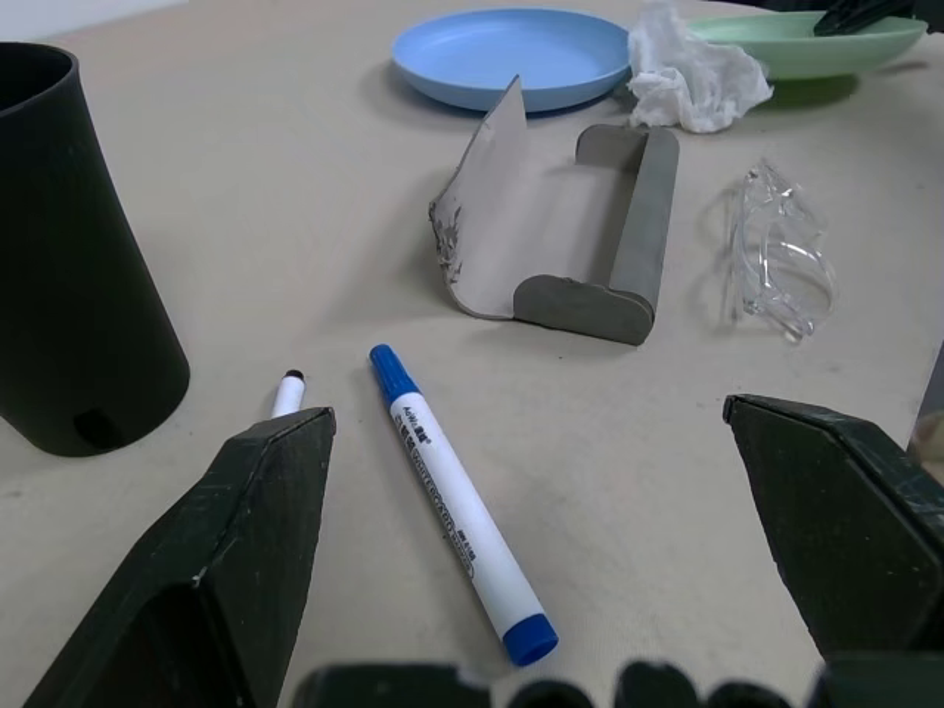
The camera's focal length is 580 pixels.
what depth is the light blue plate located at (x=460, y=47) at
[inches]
16.8 inches

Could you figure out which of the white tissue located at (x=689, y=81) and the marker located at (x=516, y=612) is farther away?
the white tissue

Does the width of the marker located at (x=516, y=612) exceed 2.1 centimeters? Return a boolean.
false

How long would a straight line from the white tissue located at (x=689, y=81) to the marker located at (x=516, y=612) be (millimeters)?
318 millimeters

